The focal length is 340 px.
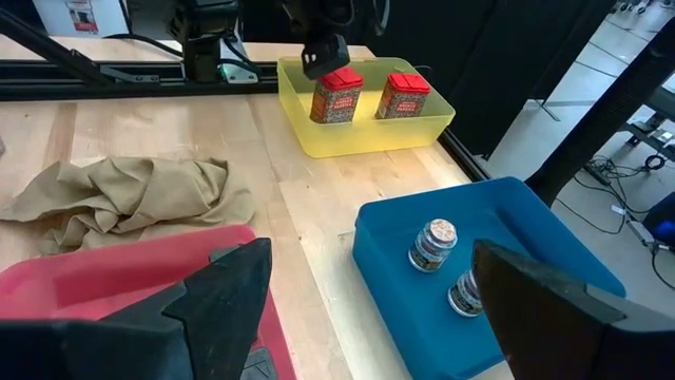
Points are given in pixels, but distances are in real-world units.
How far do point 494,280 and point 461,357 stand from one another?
300 millimetres

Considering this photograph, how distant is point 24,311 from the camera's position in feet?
0.85

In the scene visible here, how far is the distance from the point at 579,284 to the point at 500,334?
0.03 meters

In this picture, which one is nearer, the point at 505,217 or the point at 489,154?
the point at 505,217

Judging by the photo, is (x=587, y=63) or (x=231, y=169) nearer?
(x=231, y=169)

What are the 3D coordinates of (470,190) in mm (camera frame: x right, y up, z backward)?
(171, 2, -437)

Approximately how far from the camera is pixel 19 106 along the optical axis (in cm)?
44.8

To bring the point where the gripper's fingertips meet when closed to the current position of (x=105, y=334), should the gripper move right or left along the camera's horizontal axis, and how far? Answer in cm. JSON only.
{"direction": "left", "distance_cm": 3.9}

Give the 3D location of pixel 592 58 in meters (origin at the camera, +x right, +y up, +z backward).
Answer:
(2.675, 1.403, -3.544)

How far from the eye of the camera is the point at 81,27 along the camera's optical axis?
1641 millimetres

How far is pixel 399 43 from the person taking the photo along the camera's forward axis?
4.214 feet

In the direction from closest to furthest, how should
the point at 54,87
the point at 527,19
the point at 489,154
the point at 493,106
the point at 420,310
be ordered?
1. the point at 420,310
2. the point at 54,87
3. the point at 527,19
4. the point at 493,106
5. the point at 489,154

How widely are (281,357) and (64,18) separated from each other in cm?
206.6

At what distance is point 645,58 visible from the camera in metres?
1.26

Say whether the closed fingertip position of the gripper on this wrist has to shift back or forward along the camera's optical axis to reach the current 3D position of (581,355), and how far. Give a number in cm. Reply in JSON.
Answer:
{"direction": "back", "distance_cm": 4.6}

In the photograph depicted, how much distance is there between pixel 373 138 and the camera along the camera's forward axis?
51.2 centimetres

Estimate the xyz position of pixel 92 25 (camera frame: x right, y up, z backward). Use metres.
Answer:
(-1.208, 0.815, -1.654)

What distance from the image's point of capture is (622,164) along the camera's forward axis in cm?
231.7

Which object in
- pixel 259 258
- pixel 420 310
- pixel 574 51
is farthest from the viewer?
pixel 574 51

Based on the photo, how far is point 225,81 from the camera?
1.808 feet

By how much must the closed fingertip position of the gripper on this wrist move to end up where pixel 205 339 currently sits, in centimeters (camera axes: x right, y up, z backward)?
(-3.6, -1.0, 4.5)

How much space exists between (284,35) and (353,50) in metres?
0.69

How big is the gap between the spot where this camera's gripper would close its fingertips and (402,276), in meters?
0.30

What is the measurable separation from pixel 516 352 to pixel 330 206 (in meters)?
0.36

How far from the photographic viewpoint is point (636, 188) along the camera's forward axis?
2.13 m

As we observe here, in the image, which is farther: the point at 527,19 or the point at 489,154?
the point at 489,154

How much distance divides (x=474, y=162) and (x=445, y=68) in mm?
1015
